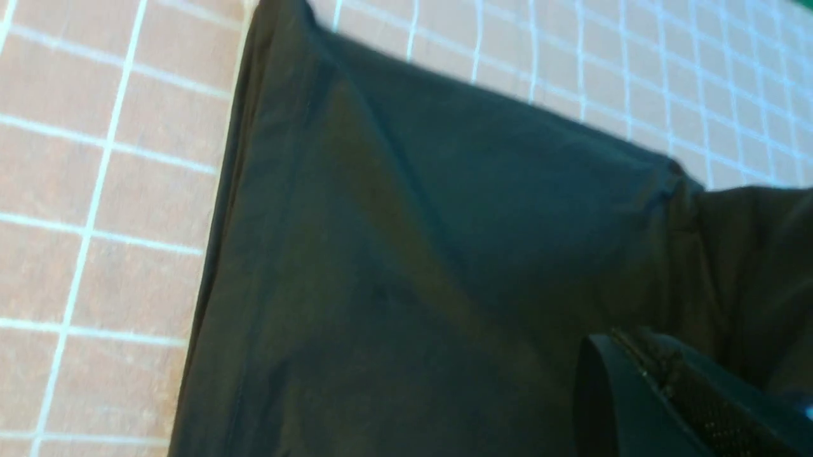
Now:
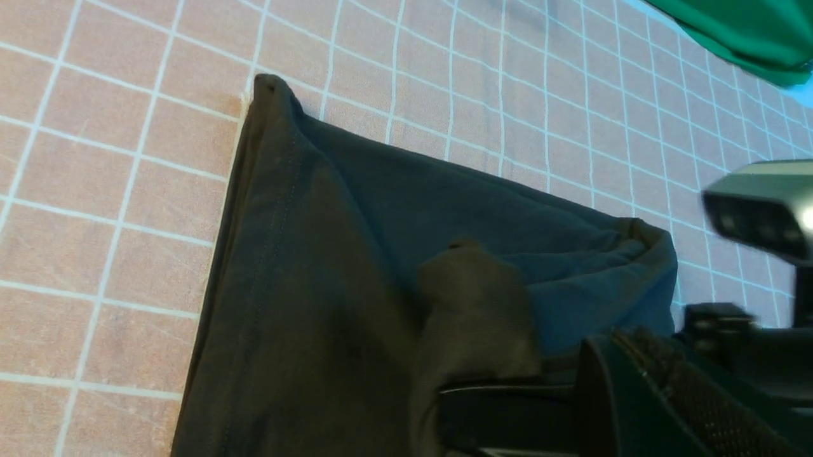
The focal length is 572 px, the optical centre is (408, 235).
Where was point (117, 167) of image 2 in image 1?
[103, 78]
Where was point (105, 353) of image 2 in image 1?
[99, 293]
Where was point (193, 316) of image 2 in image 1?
[197, 252]
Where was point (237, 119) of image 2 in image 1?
[241, 25]
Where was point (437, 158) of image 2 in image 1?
[465, 79]
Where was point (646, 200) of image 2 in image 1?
[683, 133]
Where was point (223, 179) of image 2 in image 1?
[227, 95]
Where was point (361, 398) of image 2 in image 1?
[388, 344]
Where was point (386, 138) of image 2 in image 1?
[408, 52]
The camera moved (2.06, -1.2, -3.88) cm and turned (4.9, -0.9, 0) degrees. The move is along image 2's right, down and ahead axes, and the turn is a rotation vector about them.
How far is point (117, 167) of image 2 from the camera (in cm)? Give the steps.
Same point in image 1: (103, 78)
Lens distortion: small
Without the rotation = (103, 78) rotated by (-4.9, 0.9, 0) degrees = (120, 131)
Parallax in y = 131 - 167 = -36 px
Pixels from centre = 131 - 235 = -104 px
Depth = (focal length × move down - pixels from centre × move ahead) / parallax = (572 × (-1.2) - (-104) × (-3.88)) / (-36) = (-686.4 - 403.52) / (-36) = -1089.92 / (-36) = 30.3 cm
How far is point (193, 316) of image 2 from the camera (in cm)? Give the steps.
Same point in image 1: (197, 252)
Lens distortion: small
Without the rotation = (197, 252) rotated by (-4.9, 0.9, 0) degrees = (206, 301)
Parallax in y = 301 - 316 = -15 px
Pixels from centre = 301 - 235 = 66 px
Depth = (focal length × move down - pixels from centre × move ahead) / parallax = (572 × (-1.2) - 66 × (-3.88)) / (-15) = (-686.4 - (-256.08)) / (-15) = -430.32 / (-15) = 28.7 cm
